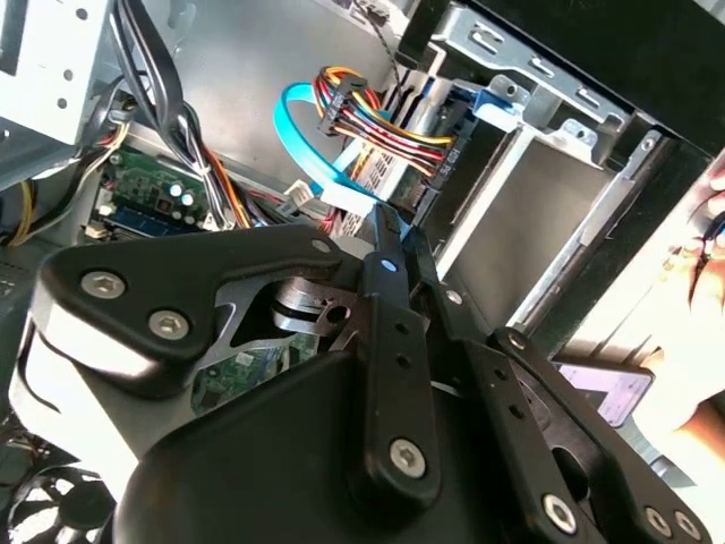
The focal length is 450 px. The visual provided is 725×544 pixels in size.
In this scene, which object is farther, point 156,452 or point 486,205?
point 486,205

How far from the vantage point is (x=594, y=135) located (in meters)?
0.178

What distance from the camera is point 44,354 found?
7.1 cm

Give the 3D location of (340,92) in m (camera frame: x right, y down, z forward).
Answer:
(-0.008, -0.066, 0.166)

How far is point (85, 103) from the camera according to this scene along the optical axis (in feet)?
0.506

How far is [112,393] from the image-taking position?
0.068 m

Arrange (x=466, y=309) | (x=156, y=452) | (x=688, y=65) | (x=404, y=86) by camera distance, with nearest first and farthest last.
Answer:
(x=156, y=452) → (x=466, y=309) → (x=688, y=65) → (x=404, y=86)

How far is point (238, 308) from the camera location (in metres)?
0.095

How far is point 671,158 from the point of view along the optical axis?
0.172 meters

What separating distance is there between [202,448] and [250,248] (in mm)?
48

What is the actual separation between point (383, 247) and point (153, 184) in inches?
9.53

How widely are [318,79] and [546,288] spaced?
0.434 feet

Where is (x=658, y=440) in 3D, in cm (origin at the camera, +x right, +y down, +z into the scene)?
(34.0, 19.6, 50.7)

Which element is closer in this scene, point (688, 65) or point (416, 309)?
point (416, 309)

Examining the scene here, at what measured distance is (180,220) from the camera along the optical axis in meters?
0.318

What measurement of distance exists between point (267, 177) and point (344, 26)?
0.381ft

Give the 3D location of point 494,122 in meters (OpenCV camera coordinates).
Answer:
(0.051, -0.056, 0.172)

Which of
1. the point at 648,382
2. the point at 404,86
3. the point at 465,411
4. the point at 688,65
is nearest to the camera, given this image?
the point at 465,411

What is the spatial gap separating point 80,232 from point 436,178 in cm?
28.1

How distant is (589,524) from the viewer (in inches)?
2.68

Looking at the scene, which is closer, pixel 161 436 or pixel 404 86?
pixel 161 436

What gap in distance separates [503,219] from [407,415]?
0.241 m

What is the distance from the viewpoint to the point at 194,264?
85mm
